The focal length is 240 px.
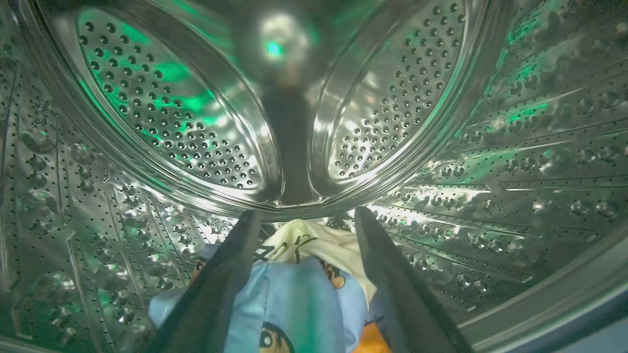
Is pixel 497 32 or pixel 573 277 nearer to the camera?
pixel 573 277

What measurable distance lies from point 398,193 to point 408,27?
0.212 meters

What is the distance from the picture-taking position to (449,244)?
0.262 metres

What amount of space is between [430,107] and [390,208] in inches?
5.85

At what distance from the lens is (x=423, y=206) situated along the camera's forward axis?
1.024 feet

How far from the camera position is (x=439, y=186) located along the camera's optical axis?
30.7 cm

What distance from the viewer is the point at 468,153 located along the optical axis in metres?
0.289

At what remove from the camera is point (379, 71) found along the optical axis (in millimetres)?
287

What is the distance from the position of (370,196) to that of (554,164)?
0.214m

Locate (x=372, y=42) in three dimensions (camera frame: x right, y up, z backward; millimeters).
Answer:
(65, 140, -261)

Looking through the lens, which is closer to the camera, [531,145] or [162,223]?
[531,145]

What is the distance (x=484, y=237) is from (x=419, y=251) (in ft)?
0.233

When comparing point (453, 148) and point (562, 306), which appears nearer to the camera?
point (562, 306)

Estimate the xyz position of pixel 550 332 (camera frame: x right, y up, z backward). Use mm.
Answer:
(122, -84, -115)

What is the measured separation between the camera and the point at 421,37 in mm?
272

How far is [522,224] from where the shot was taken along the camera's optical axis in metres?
0.213

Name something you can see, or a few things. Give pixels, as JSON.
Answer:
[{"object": "perforated steel drum", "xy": [171, 107]}]

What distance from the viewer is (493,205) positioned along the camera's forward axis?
244 mm
